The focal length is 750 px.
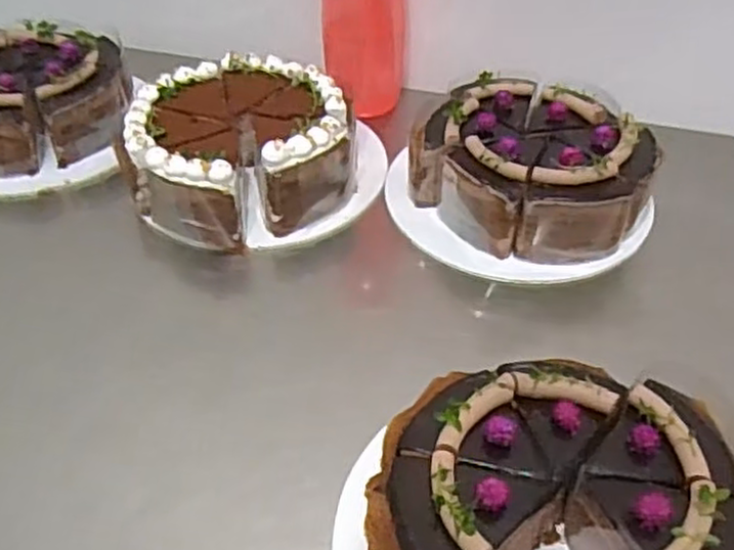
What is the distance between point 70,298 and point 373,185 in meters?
0.248

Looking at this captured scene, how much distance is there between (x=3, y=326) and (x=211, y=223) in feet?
0.505

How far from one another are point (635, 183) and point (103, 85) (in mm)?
439

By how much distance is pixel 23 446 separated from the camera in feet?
1.427

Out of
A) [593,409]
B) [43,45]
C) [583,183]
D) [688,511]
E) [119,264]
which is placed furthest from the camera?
[43,45]

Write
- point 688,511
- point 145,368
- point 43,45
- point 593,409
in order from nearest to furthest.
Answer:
1. point 688,511
2. point 593,409
3. point 145,368
4. point 43,45

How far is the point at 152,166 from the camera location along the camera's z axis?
54.4cm

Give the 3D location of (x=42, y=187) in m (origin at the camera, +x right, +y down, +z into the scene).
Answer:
(-0.268, -0.072, 0.624)

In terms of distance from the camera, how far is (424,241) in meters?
0.568

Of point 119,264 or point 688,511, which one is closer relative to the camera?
point 688,511

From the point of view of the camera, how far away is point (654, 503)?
1.108ft

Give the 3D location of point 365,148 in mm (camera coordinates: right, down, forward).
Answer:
(-1, -111, 656)

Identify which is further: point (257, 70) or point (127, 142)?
point (257, 70)

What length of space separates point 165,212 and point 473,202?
0.746 feet

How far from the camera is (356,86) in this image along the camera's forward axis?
68.9cm

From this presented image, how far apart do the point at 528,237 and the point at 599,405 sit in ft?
0.607

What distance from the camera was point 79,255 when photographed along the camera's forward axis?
58.6cm

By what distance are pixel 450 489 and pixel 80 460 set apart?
0.724 ft

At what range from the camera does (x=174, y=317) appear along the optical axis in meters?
0.524

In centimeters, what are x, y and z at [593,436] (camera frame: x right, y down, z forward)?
(11.5, 8.2, 37.9)

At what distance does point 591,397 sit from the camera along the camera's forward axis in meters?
0.381

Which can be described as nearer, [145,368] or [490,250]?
[145,368]

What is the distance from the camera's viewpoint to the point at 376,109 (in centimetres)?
70.9
